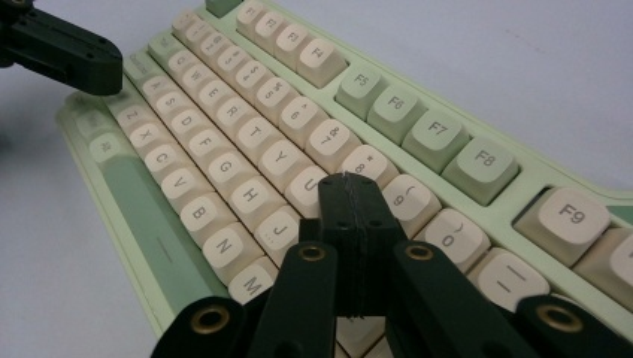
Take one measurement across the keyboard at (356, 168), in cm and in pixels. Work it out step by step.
Physical size ≈ 21.1 cm
Opposite edges: (79, 165), (567, 172)
Size in pixels = √((567 - 79)² + (172 - 165)²) = 488 px
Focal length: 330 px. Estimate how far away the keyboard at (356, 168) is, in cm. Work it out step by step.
Depth = focal length · physical size / size in pixels = 330 · 21.1 / 488 = 14.3 cm
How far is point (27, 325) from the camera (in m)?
0.147
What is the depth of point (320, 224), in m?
0.083
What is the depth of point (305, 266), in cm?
6.7
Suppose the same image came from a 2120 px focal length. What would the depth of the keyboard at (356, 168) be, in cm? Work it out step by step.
Depth = focal length · physical size / size in pixels = 2120 · 21.1 / 488 = 91.7 cm
